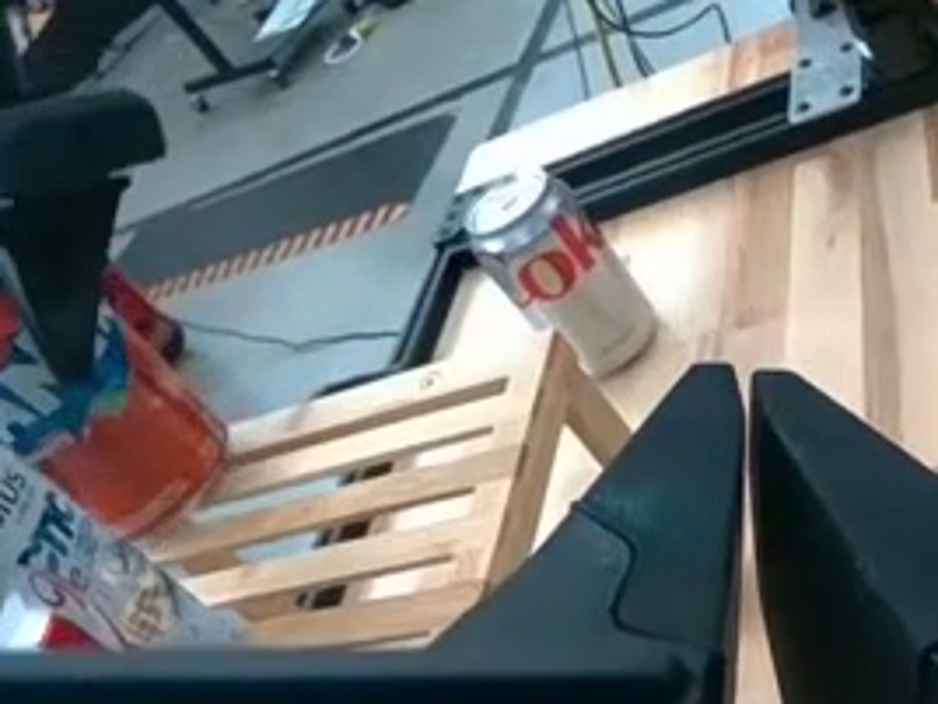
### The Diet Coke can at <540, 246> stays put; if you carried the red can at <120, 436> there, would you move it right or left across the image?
Right.

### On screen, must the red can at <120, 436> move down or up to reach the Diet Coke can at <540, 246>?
Up.

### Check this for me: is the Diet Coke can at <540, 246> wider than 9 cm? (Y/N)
N.

